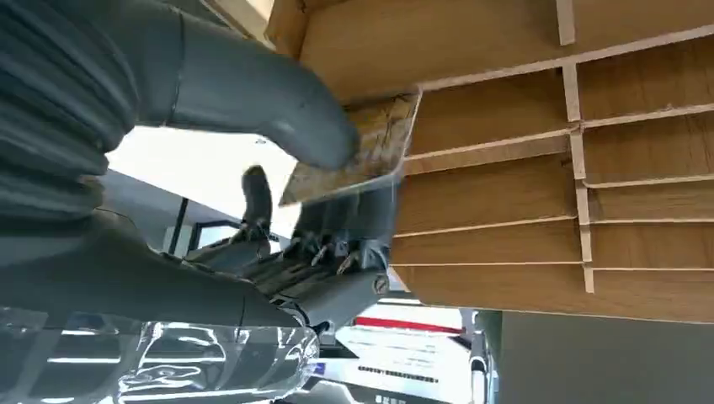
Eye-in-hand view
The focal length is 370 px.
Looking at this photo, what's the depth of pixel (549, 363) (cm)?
Around 28.1 cm.
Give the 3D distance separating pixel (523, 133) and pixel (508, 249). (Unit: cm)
Around 7.5 cm.
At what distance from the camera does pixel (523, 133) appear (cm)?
Around 12.4 cm.
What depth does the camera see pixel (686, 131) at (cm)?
Around 11.8 cm.
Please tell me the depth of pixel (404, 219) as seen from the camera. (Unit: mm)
Around 189 mm.
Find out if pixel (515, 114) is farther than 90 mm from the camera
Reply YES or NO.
YES.
